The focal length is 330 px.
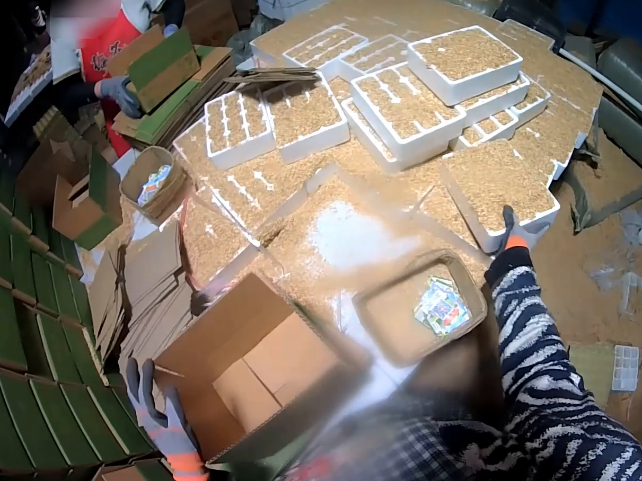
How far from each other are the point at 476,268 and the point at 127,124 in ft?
3.913

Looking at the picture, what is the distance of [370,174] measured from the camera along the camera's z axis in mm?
760

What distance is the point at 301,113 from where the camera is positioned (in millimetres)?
796

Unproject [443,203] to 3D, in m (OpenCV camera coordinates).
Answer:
(0.281, -0.083, 0.709)

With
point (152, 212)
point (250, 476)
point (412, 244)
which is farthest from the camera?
point (152, 212)

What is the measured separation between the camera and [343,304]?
748 mm

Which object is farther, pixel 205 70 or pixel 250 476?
pixel 205 70

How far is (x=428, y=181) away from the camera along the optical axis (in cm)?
74.3

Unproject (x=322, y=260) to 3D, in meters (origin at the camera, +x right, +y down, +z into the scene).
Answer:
(0.002, 0.048, 0.795)

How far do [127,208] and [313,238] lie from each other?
0.688m

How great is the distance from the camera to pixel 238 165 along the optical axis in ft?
2.852

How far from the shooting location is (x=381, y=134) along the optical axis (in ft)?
2.322

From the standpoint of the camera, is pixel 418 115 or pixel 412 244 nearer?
pixel 418 115

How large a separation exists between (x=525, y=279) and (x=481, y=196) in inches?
8.15

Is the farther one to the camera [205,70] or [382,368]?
[205,70]

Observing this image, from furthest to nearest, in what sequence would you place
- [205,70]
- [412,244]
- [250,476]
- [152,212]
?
[205,70] → [152,212] → [412,244] → [250,476]

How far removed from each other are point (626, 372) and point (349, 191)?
161.6cm

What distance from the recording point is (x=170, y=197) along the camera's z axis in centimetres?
87.4

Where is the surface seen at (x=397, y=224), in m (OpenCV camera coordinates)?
(0.182, -0.038, 0.762)

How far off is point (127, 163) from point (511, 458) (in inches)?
54.47

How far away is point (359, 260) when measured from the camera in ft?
2.560

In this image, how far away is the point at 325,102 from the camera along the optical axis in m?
0.795

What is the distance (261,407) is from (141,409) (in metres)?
0.238
